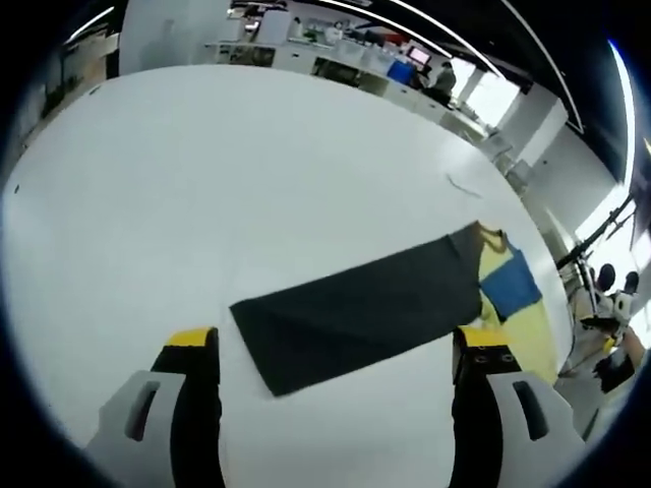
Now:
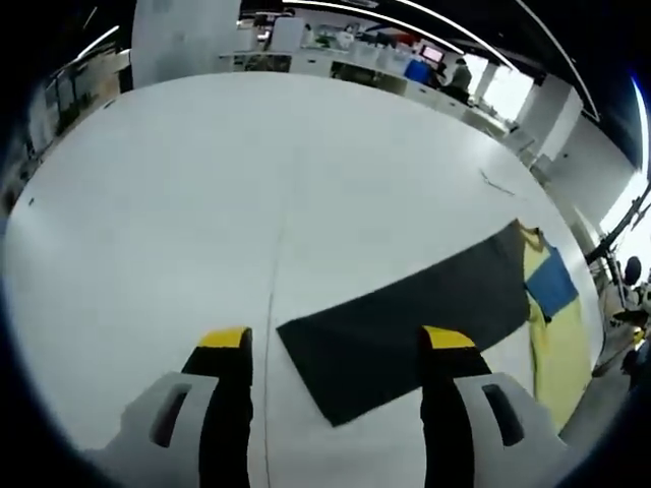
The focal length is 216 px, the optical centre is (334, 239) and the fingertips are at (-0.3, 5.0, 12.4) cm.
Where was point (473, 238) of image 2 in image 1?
[429, 236]
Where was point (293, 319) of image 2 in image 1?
[245, 299]
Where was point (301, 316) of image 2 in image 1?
[253, 297]
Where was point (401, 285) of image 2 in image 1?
[348, 274]
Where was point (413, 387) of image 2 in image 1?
[352, 369]
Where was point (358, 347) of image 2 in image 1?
[301, 327]
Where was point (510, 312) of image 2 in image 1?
[459, 308]
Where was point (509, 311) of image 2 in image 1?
[458, 307]
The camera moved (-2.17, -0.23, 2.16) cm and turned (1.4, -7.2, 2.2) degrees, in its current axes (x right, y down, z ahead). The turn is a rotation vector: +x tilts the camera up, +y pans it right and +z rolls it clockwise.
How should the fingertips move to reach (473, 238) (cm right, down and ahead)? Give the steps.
In image 1: (429, 236)
Lens distortion: too large to triangulate
Depth ≈ 26.2 cm
Right of the camera ≈ 19.8 cm
Down from the camera ≈ -0.1 cm
From the fingertips = (right, down, depth) - fingertips = (19.8, -0.1, 26.2) - (-0.3, 5.0, 12.4) = (20.1, -5.1, 13.8) cm
Would the fingertips close on that exact spot? no
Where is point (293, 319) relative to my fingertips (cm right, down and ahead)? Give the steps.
In image 1: (245, 299)
Lens distortion: too large to triangulate
Depth ≈ 15.2 cm
Right of the camera ≈ -3.1 cm
Down from the camera ≈ 6.1 cm
From the fingertips = (right, down, depth) - fingertips = (-3.1, 6.1, 15.2) - (-0.3, 5.0, 12.4) = (-2.8, 1.1, 2.8) cm
Would the fingertips close on that exact spot? no
